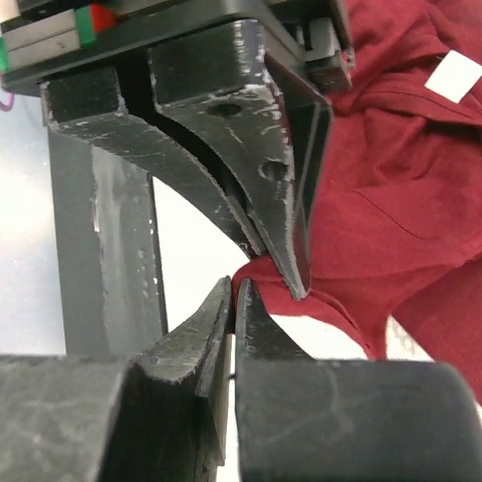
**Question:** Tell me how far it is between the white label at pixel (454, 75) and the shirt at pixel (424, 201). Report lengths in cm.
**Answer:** I'd say 11.2 cm.

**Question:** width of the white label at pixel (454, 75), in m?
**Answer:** I'd put it at 0.035 m.

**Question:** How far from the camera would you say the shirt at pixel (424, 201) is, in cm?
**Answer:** About 32.4 cm from the camera.

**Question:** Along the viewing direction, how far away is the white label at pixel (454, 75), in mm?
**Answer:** 331 mm from the camera.

